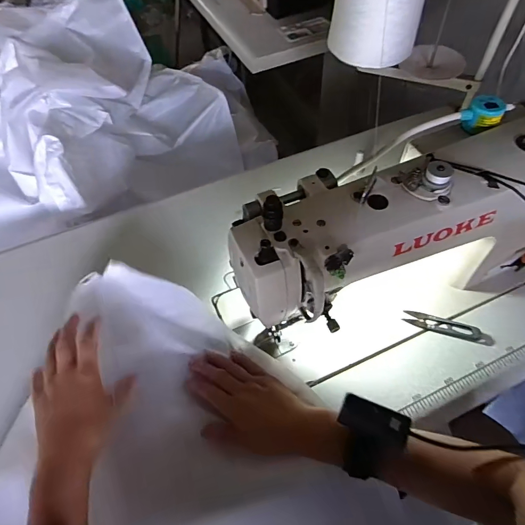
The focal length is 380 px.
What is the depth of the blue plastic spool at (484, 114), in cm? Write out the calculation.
Opposite edges: (461, 111), (506, 111)
Real span: about 5.5 cm
Span in the image = 506 - 461 = 45 px
Depth = focal length * real span / span in the image = 380 * 5.5 / 45 = 46.4 cm
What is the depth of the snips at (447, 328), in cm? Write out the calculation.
Opposite edges: (402, 318), (481, 339)
Real span: about 11.6 cm
Span in the image = sqrt((481 - 402)^2 + (339 - 318)^2) = 82 px
Depth = focal length * real span / span in the image = 380 * 11.6 / 82 = 53.8 cm
